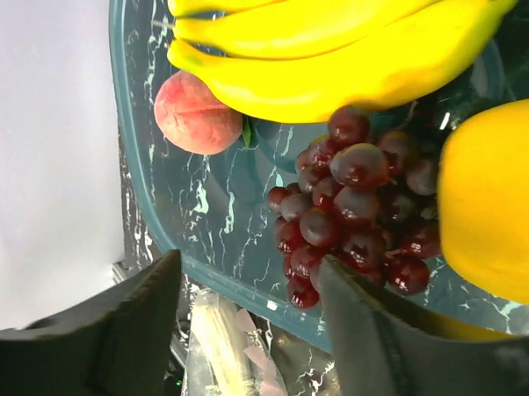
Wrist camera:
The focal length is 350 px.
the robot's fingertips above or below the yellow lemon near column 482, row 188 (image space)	Below.
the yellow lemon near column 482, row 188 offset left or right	Right 8.0 cm.
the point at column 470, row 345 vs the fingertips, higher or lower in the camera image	Lower.
